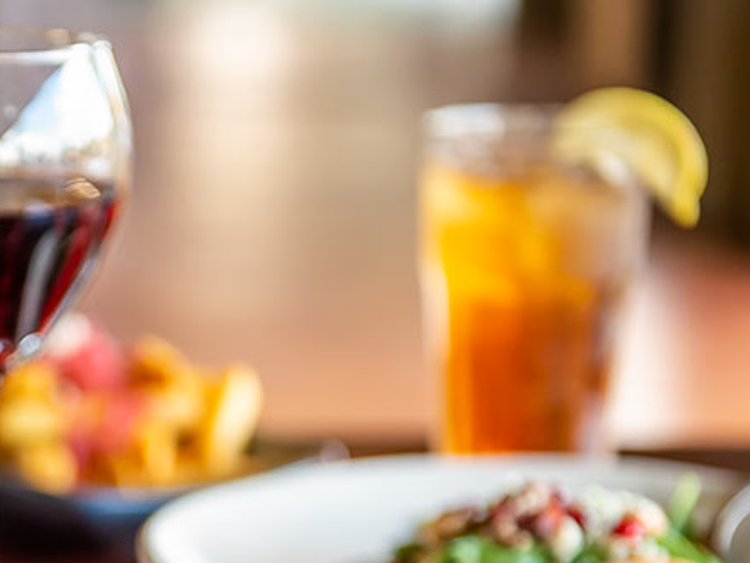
How far does the camera sit from the spot at pixel (x=477, y=254)? Tell me briefly.
Answer:
Around 110 cm.
How far back from the lens is the blurred plate of food @ (x=46, y=416)? Answer in a sentence.
Answer:
I'd say 111 cm.
Give an estimate of the distance between the blurred plate of food @ (x=46, y=416) and the spot at pixel (x=580, y=264). Answer in a sentence.
Answer:
They're about 21 cm apart.
Is the iced tea glass @ (x=521, y=281) nearer than 50 cm to the camera or not?
Answer:
no
From this vantage point, how far off is the spot at pixel (x=580, y=264)? Answer in a sentence.
Answer:
It's about 107 cm away.
What distance is the spot at pixel (x=512, y=288) from the camera at? Answer in a sentence.
Answer:
The depth is 109 cm.
Compute the depth of the spot at pixel (x=529, y=193) in camera coordinates. Tell me briefly.
Answer:
Close to 108 cm.
